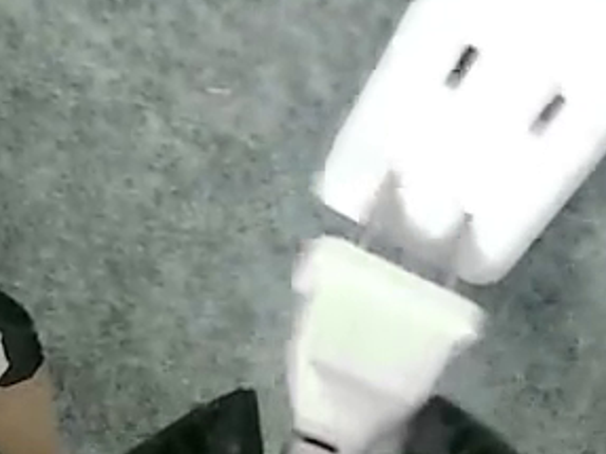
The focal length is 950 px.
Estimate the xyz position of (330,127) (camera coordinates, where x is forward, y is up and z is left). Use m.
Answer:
(0.149, 0.015, -0.004)

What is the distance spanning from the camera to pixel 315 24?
140 millimetres

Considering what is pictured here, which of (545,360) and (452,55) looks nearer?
(452,55)

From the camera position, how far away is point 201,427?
0.119 meters

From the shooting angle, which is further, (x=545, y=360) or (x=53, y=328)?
(x=53, y=328)

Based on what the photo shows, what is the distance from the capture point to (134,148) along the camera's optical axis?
16.2 centimetres

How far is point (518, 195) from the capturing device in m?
0.123

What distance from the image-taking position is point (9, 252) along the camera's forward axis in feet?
0.598

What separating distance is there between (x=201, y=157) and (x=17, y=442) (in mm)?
90

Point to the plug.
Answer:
(368, 347)

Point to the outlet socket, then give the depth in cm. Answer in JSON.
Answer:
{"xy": [516, 83], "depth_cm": 11.7}

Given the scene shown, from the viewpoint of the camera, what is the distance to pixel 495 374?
6.45 inches

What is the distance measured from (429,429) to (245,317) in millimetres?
59

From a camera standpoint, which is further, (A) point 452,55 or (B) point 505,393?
(B) point 505,393

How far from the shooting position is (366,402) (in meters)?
0.125

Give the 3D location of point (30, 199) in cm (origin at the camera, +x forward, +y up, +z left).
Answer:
(17.4, 0.5, 4.9)

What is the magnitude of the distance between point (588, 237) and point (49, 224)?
95mm

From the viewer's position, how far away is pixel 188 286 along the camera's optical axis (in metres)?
0.174

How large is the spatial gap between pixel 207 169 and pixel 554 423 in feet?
0.246
